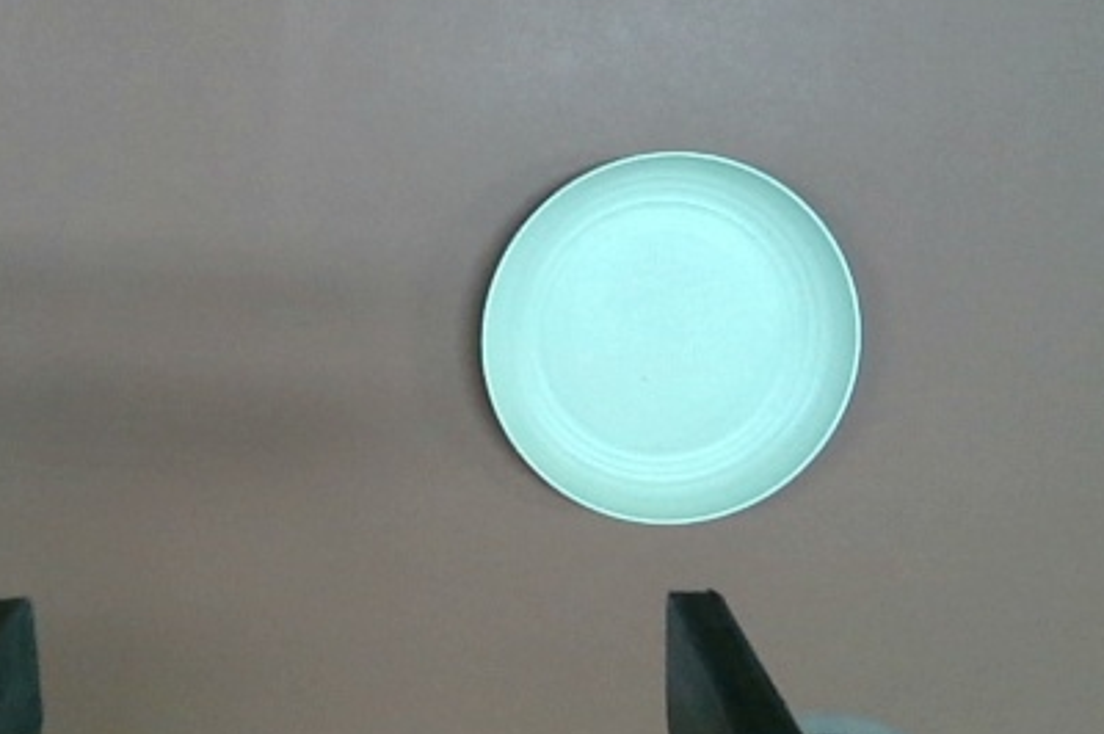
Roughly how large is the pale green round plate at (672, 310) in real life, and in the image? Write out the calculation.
Real size ≈ 22.3 cm
Opposite edges: (484, 338), (859, 338)
Size in the image = 859 − 484 = 375 px
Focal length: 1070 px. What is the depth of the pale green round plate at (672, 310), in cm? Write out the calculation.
Depth = focal length × real size ÷ size in the image = 1070 × 22.3 ÷ 375 = 63.6 cm
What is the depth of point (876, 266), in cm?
64.9
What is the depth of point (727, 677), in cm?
12.3
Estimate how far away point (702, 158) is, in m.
0.633
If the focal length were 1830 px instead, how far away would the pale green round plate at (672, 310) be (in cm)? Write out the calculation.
Depth = focal length × real size ÷ size in the image = 1830 × 22.3 ÷ 375 = 108.8 cm
